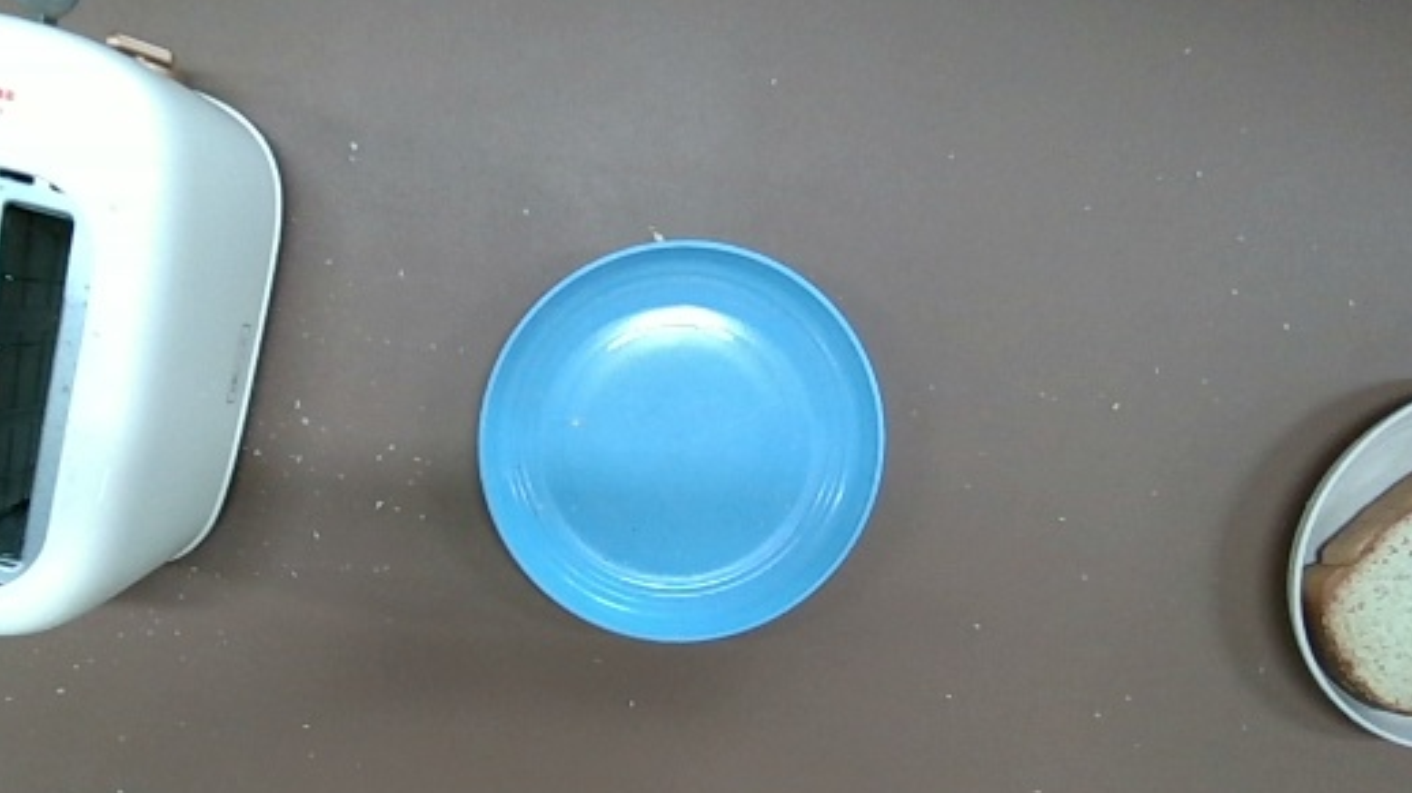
Before grasping, the arm should get the beige plate seen at (1369,483) into the image centre. Should the camera yaw right or left?
[a] left
[b] right
b
Which side edge of the image, right or left, would the toaster reach first if pushed sideways along the shortest route out?
[a] right
[b] left
b
